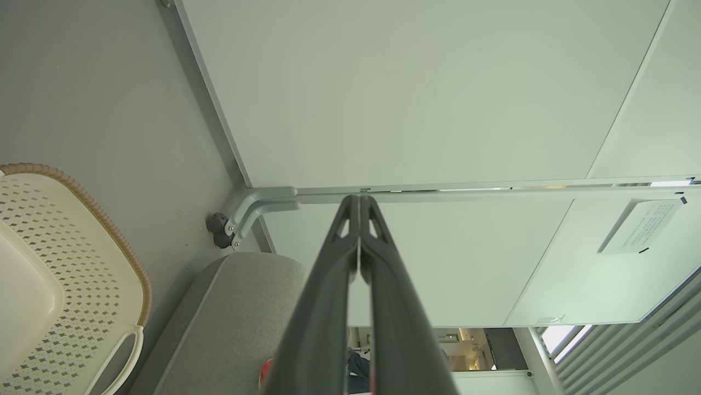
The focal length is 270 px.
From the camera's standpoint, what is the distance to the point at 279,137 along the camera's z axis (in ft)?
2.75

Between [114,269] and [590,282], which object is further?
[590,282]

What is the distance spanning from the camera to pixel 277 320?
58.2 cm

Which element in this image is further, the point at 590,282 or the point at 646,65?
the point at 590,282

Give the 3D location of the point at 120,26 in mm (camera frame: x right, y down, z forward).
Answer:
(-493, -344, 542)

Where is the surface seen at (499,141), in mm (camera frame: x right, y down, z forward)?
(448, -140, 811)

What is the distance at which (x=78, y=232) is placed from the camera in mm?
364

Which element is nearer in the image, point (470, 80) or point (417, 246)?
point (470, 80)

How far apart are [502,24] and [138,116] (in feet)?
2.83

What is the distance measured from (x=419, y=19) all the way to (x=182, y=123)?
0.67 m

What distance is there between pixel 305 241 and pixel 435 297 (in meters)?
0.74

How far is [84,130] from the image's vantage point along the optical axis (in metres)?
0.47

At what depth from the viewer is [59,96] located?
42.8 cm

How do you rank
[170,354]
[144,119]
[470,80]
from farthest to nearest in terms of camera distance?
[470,80], [144,119], [170,354]

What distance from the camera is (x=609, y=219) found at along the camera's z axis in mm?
1024

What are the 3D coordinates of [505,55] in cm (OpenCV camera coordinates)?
(38.2, -32.9, 65.7)

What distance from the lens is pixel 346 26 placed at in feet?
2.10

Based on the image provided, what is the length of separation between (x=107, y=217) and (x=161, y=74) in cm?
46.7

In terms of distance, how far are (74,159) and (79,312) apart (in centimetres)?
26.0

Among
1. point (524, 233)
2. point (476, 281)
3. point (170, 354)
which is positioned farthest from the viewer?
point (476, 281)

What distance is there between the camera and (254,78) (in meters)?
0.73

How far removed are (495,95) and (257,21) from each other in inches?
25.33

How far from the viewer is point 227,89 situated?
0.75 m
